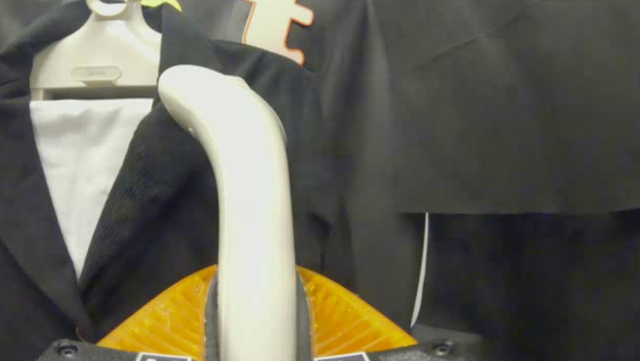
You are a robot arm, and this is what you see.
The distance between the lens and the dark jacket seen at (4, 223) is 6.0 inches.
Depth comparison of the spot at (11, 248) and the spot at (476, 160): the farther is the spot at (476, 160).
The z-distance from the camera to the spot at (56, 64) is 8.0 inches.
